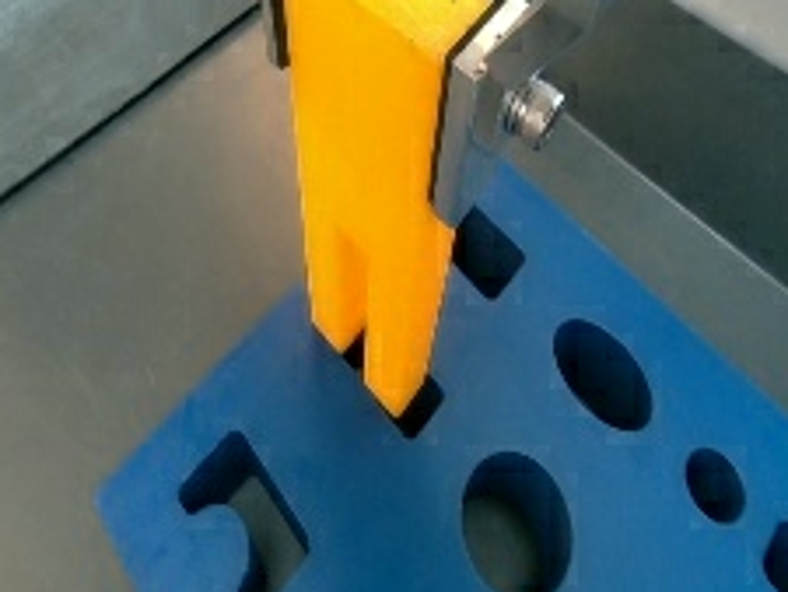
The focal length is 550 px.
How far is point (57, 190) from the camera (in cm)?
34.6
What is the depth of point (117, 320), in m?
0.305
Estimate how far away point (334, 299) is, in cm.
20.8
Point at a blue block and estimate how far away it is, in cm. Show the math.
Pixel: (656, 488)
Edge pixels: (169, 418), (786, 418)
Span in pixels = 786 - 169 = 617 px
Physical span ≈ 25.6 cm
Distance = focal length * physical span / span in pixels = 550 * 25.6 / 617 = 22.8 cm
